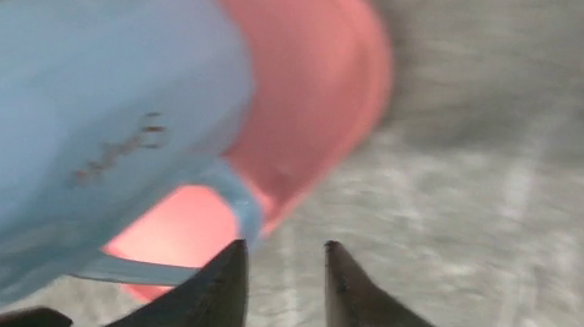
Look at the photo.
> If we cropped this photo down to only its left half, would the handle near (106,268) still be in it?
yes
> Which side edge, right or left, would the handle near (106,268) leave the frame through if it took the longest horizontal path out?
right
